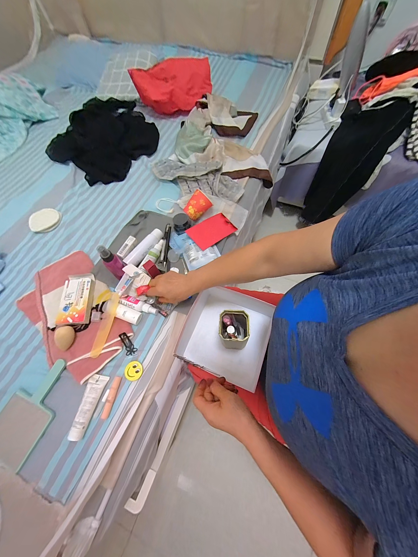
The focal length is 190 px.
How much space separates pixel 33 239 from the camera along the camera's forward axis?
2.064 feet

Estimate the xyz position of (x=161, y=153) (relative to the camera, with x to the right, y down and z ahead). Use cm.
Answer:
(-20.2, -52.9, 79.2)

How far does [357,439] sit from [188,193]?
731mm

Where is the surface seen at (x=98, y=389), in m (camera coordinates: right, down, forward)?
(-0.258, 0.259, 0.437)

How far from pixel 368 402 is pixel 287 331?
4.82 inches

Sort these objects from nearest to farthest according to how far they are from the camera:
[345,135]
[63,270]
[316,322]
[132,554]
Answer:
[316,322], [63,270], [132,554], [345,135]

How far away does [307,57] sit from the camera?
101.9cm

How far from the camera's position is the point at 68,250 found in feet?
1.973

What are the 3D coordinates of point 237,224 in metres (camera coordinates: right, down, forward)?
(0.098, -0.185, 0.642)

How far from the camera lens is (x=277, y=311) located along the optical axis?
326 millimetres

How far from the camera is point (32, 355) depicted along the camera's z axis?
0.480m

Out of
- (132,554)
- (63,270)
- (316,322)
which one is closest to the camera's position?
(316,322)

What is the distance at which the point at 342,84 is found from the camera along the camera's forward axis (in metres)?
1.076

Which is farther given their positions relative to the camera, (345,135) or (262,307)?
(345,135)

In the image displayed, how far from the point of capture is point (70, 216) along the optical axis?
0.664m

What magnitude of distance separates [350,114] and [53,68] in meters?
1.687

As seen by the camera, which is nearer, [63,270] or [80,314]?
[80,314]

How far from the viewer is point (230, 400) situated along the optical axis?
0.328 meters

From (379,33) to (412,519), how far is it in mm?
2106

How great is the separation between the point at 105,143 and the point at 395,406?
3.593ft

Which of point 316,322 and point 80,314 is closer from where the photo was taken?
point 316,322

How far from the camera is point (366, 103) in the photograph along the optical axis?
35.20 inches
